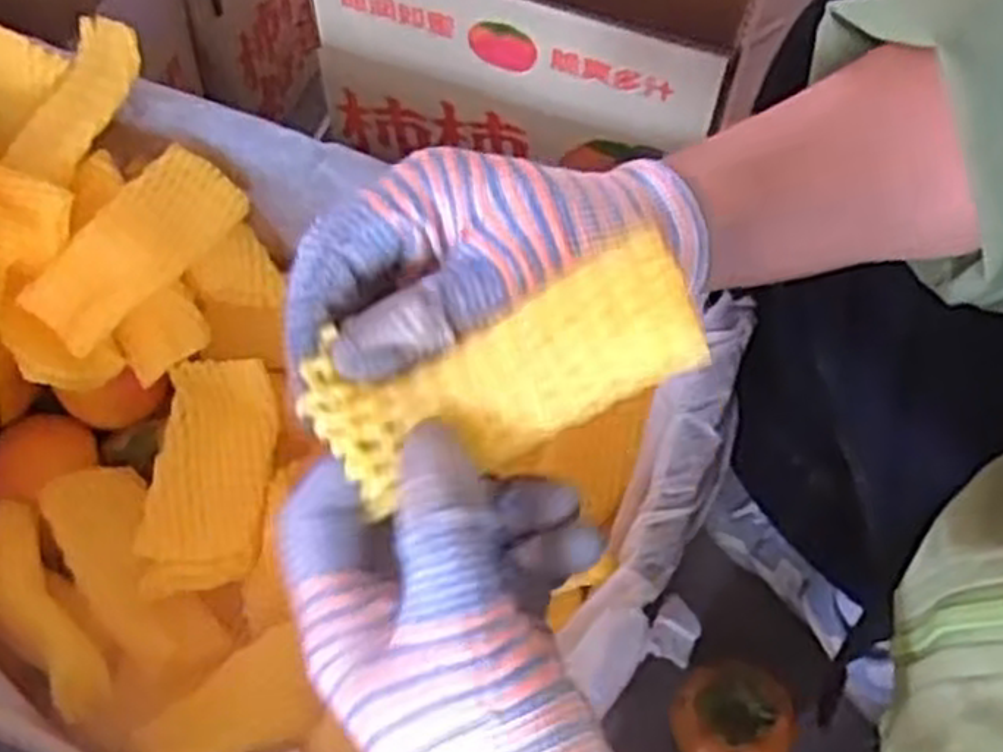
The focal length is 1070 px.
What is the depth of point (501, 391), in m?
0.29
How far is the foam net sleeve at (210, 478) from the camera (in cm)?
53.6
